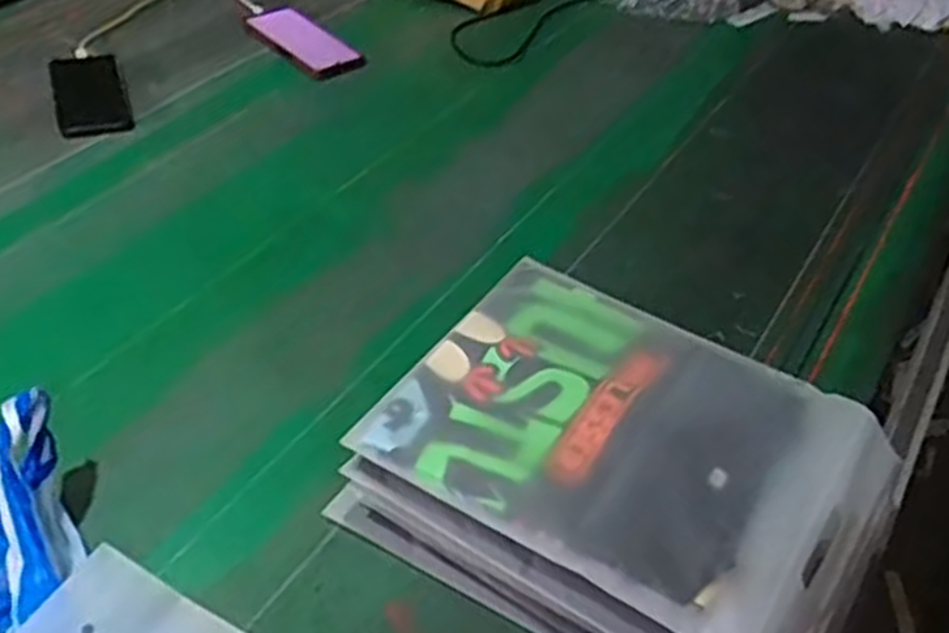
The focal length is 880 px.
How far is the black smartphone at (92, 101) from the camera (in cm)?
105.2
